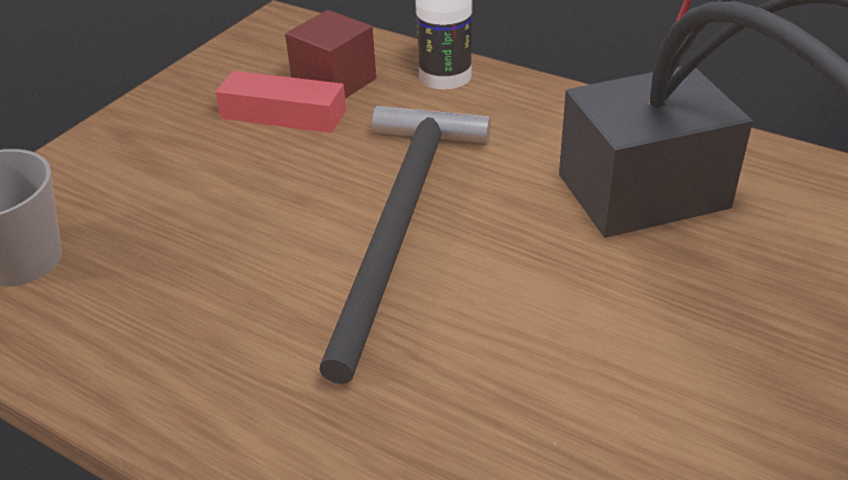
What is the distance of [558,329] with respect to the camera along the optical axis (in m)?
0.67

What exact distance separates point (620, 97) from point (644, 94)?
0.02 m

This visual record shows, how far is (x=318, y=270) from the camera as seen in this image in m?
0.73

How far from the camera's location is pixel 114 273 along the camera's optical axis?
2.419 ft

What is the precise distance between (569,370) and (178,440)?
274mm

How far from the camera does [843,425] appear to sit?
599mm

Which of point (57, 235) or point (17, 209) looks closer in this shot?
point (17, 209)

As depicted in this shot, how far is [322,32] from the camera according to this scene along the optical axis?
0.91 m

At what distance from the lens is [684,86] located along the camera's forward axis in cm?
75.4

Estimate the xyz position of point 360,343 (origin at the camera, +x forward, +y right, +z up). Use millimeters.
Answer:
(644, -45, -74)

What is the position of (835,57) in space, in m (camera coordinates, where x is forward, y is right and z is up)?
(0.476, 0.216, 0.096)

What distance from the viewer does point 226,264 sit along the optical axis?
0.74 meters

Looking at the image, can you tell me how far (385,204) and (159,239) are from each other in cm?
19.4

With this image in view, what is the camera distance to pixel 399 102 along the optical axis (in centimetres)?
92.2

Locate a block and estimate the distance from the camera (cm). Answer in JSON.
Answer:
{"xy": [281, 101], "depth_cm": 87.4}

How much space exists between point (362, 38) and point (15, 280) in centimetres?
40.1

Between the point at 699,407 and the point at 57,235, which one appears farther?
the point at 57,235

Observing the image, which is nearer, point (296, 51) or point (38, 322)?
point (38, 322)
